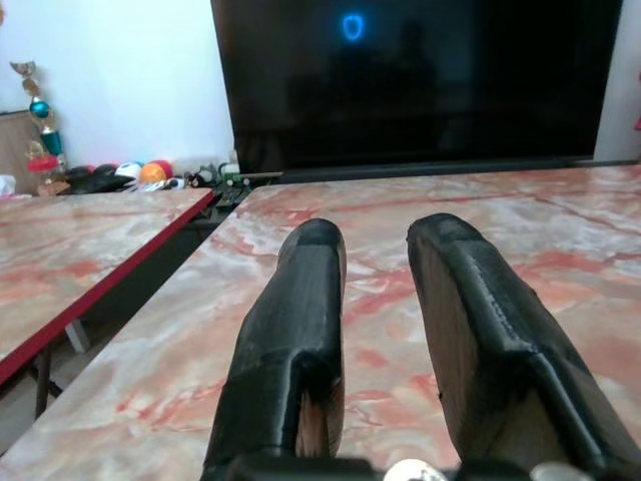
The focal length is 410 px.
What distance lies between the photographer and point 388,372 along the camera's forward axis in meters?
0.276

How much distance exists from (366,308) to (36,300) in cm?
36.0

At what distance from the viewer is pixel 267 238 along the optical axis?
0.523m

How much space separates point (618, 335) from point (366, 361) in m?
0.189

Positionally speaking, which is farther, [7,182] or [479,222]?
[7,182]

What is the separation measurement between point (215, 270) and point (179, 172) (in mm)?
1081

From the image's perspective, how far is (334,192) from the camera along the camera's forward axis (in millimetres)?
715

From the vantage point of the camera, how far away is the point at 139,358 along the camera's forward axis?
0.316 metres

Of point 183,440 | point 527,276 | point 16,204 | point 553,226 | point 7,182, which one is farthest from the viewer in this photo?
point 7,182

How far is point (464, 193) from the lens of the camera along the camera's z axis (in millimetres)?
623

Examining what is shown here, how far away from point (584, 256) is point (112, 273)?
53.6cm

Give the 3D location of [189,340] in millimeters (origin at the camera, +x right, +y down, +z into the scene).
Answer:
(-109, 87, 331)

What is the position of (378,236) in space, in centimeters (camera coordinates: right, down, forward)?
(7.0, 0.2, 49.2)

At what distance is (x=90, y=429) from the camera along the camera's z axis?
9.95 inches

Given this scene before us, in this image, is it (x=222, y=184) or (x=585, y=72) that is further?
(x=222, y=184)

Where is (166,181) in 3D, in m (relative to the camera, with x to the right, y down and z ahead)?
(-0.506, -0.176, 1.314)

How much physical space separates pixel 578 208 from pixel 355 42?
0.723 m

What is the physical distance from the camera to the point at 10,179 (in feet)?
4.160

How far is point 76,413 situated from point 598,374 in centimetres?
34.6

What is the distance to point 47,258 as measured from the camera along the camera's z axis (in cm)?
54.0

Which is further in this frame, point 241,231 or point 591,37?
point 591,37

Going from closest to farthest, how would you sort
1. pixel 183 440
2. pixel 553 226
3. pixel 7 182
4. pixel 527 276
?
1. pixel 183 440
2. pixel 527 276
3. pixel 553 226
4. pixel 7 182

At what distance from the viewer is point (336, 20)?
99.9 cm
